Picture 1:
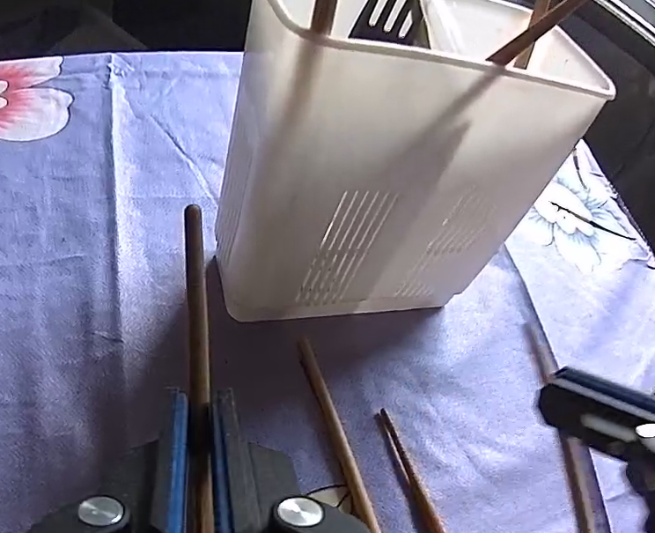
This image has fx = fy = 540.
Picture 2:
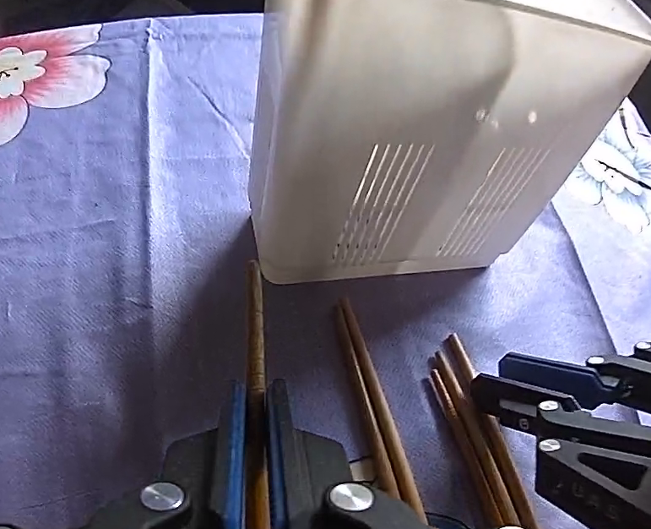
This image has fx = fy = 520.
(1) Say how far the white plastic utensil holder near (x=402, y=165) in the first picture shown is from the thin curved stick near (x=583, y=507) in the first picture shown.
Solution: About 21.5 cm.
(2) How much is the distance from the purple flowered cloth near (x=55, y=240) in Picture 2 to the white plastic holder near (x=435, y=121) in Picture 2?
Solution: About 18.8 cm.
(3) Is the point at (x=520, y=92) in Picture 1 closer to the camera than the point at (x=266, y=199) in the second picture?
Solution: Yes.
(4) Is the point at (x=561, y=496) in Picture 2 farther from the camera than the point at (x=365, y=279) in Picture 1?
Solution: No.
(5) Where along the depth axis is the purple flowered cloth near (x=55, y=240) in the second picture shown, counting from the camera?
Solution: About 23.5 cm.
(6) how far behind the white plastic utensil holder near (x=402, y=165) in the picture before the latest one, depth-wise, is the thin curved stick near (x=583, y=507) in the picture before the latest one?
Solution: About 6.4 cm.
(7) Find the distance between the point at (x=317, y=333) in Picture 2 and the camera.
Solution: About 23.8 cm.
